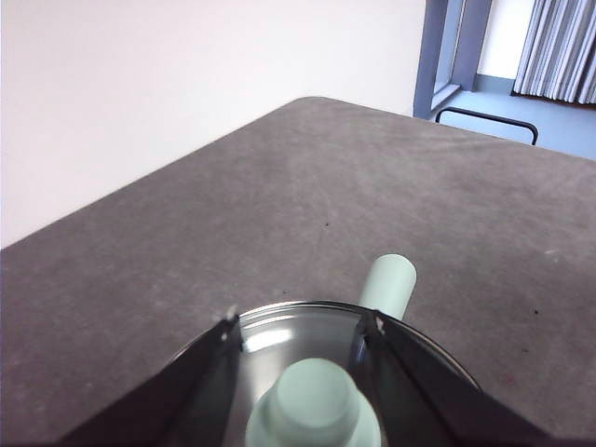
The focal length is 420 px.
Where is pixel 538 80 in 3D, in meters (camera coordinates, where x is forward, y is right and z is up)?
(2.974, 1.634, 1.004)

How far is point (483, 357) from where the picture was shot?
0.38 m

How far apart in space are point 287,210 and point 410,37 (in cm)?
95.5

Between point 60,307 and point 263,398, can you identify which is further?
point 60,307

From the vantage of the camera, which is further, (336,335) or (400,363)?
(336,335)

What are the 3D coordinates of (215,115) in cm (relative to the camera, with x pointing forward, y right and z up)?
(71.8, -15.1, 18.5)

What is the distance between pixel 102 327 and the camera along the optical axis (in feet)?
1.33

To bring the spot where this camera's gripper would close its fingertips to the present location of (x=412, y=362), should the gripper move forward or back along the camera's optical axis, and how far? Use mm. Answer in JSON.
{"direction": "back", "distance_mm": 34}

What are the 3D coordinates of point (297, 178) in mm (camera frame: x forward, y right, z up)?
(628, -11, 68)

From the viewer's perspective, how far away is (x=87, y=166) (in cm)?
56.0

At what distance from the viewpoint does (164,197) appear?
1.927 ft

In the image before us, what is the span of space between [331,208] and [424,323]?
0.691ft

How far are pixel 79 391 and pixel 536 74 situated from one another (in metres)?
3.38

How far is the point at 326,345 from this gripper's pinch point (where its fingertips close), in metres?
0.10

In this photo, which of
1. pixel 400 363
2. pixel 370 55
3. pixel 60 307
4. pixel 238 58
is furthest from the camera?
pixel 370 55

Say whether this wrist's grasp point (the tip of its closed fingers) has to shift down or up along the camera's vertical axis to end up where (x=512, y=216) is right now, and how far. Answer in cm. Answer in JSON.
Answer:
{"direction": "up", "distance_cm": 3.9}

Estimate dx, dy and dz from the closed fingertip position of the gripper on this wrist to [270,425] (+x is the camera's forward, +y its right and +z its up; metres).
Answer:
(0.029, -0.013, -0.042)

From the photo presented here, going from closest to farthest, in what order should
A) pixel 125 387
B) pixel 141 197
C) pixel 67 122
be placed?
pixel 125 387 < pixel 67 122 < pixel 141 197

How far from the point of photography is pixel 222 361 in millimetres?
100

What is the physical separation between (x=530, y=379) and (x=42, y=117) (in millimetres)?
573

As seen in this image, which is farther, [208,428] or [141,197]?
[141,197]

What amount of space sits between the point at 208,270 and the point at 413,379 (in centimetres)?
40.8

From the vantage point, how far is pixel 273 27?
2.501 feet

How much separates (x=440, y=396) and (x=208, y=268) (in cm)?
41.5

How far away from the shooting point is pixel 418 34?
1.32 metres

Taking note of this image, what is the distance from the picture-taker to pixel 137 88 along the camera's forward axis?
0.58 meters

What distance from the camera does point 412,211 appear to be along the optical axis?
0.56m
